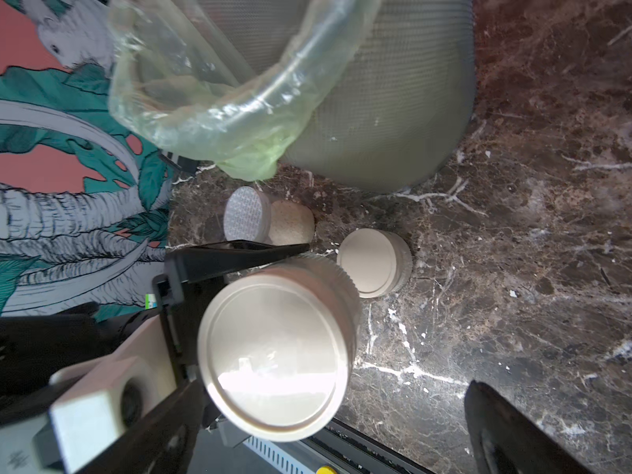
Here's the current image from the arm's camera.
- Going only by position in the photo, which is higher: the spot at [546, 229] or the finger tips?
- The spot at [546, 229].
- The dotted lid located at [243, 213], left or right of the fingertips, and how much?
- Left 0.126m.
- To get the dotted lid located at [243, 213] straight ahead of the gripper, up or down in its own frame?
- Down.
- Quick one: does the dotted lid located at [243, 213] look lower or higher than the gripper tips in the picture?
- Higher.
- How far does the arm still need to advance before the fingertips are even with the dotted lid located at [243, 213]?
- 0.286m.
